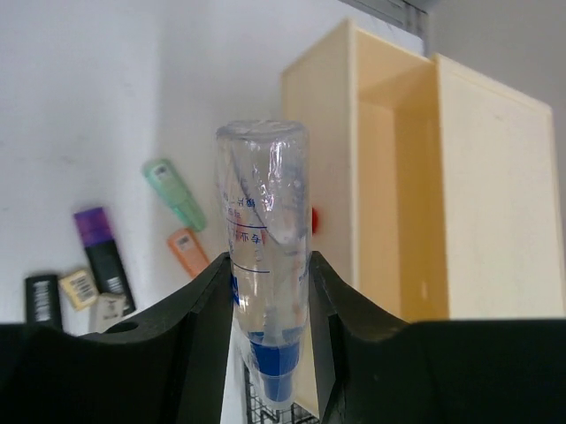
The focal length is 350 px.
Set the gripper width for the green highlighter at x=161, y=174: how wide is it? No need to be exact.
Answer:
~29 mm
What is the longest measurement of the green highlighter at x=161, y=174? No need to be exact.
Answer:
~86 mm
